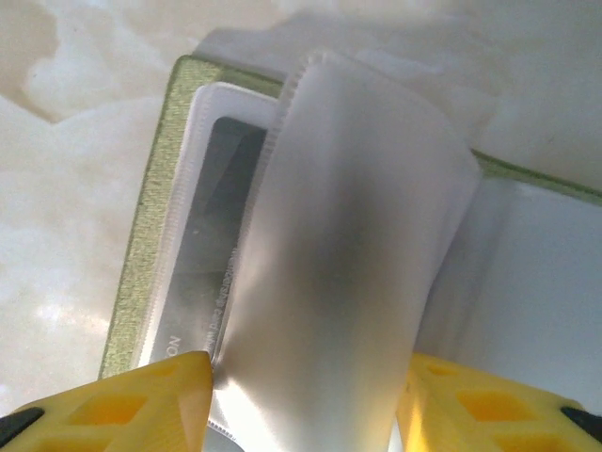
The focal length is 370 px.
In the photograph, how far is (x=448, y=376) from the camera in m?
0.076

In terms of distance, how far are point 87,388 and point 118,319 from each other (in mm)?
28

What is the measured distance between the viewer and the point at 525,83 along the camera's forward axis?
9.2 centimetres

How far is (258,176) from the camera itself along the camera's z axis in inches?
3.29

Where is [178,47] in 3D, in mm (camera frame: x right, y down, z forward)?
(-29, -43, 88)

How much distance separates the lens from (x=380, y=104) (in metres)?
0.083

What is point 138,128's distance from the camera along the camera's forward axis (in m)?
0.090

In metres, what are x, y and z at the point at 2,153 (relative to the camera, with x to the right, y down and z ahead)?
(-0.073, -0.019, 0.090)

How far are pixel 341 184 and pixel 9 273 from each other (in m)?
0.088

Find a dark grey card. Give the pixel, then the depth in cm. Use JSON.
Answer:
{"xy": [202, 244], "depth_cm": 8.7}

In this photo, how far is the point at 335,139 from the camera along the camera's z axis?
81 millimetres

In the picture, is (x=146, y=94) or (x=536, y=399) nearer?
(x=536, y=399)

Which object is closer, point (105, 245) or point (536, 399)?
point (536, 399)

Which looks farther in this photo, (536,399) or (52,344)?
(52,344)

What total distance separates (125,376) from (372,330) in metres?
0.053

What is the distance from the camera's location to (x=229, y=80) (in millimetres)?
88

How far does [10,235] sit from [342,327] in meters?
0.086

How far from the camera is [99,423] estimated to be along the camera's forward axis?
6.8cm
